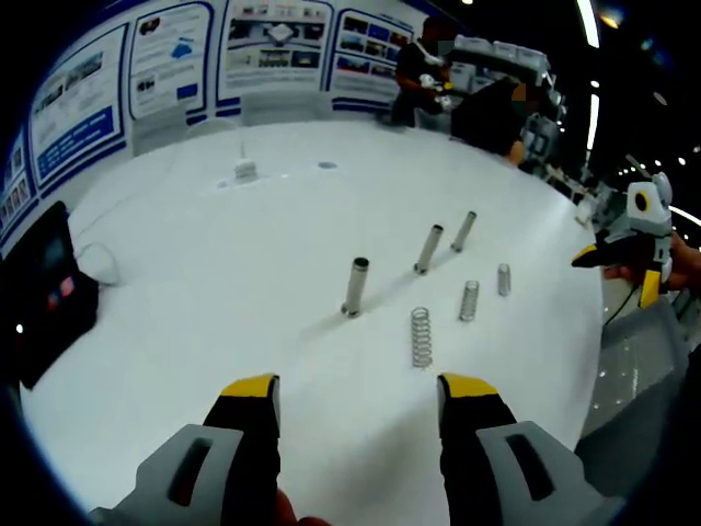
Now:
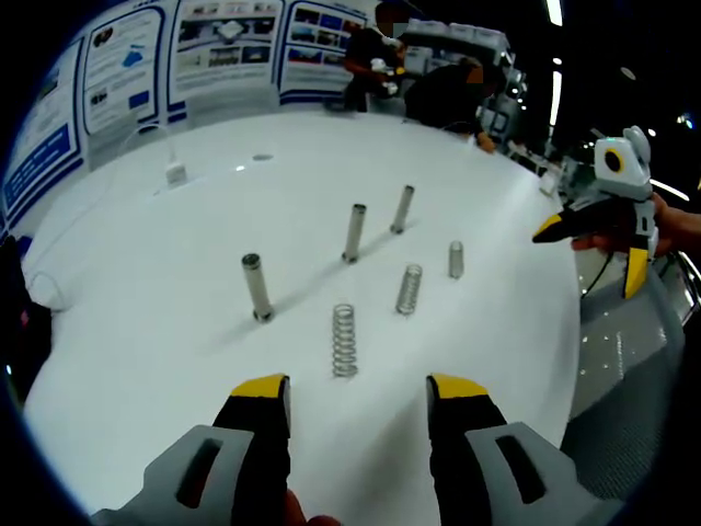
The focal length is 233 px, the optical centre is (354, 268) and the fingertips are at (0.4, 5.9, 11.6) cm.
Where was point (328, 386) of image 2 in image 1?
[403, 374]
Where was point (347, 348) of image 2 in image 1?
[424, 344]
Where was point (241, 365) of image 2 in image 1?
[326, 356]
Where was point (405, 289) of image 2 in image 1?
[466, 301]
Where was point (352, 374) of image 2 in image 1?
[427, 365]
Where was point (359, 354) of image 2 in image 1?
[433, 349]
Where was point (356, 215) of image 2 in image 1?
[434, 234]
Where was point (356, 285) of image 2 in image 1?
[425, 293]
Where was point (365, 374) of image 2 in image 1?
[434, 366]
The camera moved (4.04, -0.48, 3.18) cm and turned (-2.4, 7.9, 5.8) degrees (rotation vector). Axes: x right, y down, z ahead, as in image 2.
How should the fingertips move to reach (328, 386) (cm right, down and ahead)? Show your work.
In image 1: (403, 374)
Lens distortion: too large to triangulate
Estimated depth ≈ 13.5 cm
Right of the camera ≈ -1.7 cm
Down from the camera ≈ 7.5 cm
Offset = (right, down, depth) - fingertips = (-1.7, 7.5, 13.5) - (0.4, 5.9, 11.6) = (-2.1, 1.6, 1.9) cm
Between the fingers? no
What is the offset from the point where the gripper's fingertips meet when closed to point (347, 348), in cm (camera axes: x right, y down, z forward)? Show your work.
In image 1: (424, 344)
Lens distortion: too large to triangulate
Estimated depth ≈ 15.6 cm
Right of the camera ≈ -0.5 cm
Down from the camera ≈ 5.6 cm
Offset = (right, down, depth) - fingertips = (-0.5, 5.6, 15.6) - (0.4, 5.9, 11.6) = (-0.9, -0.3, 4.0) cm
Between the fingers? no
